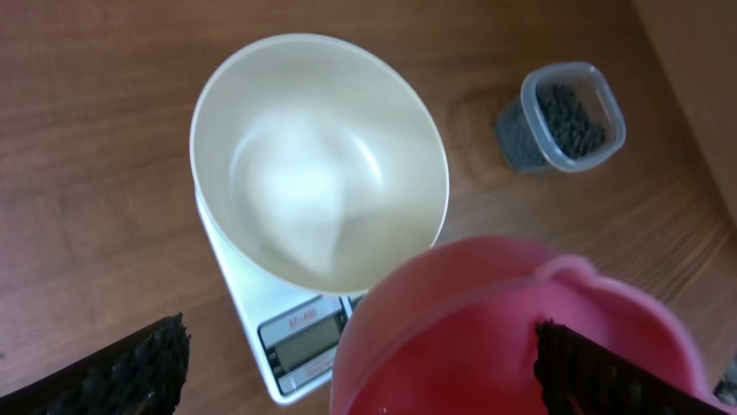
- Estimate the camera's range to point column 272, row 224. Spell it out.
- Twenty-seven centimetres
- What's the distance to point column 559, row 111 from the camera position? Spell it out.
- Forty-four centimetres
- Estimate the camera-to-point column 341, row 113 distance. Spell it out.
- Thirty centimetres
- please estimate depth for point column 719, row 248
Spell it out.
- Sixty-five centimetres
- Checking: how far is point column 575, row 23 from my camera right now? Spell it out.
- Sixty-one centimetres
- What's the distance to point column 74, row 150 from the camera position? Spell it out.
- Twenty-six centimetres
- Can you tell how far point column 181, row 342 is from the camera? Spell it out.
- Nine centimetres
